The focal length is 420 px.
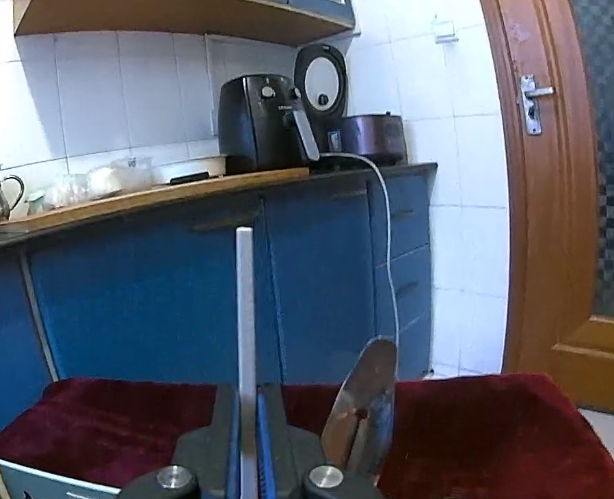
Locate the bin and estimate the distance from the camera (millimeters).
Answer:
[79,489], 138 millimeters

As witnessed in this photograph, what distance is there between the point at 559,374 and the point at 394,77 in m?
1.147

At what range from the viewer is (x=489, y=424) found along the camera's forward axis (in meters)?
0.317

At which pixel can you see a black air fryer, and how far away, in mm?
(260,123), 1073 mm

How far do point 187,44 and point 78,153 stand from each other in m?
0.526

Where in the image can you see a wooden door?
[606,123]

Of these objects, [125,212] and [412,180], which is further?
[412,180]

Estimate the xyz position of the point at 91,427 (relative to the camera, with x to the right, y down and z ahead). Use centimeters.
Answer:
(-21.0, 17.5, 34.8)

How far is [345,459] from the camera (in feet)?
0.392

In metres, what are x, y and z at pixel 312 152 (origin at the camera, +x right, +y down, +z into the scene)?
(0.019, -0.249, 1.064)

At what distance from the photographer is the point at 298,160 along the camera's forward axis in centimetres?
113.4

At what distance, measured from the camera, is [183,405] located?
0.392 metres

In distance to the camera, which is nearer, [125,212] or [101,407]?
[101,407]

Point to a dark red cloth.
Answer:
(503, 451)

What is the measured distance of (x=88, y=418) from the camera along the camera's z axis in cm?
36.4

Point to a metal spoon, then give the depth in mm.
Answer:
(370, 396), 122 mm

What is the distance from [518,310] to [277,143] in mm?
918

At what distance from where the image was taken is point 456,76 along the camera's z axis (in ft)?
4.078

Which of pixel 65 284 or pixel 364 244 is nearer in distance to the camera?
pixel 65 284

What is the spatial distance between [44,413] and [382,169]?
1005mm

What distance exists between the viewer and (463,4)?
1147 millimetres

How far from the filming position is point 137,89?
43.62 inches

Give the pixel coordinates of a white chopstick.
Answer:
(245, 321)
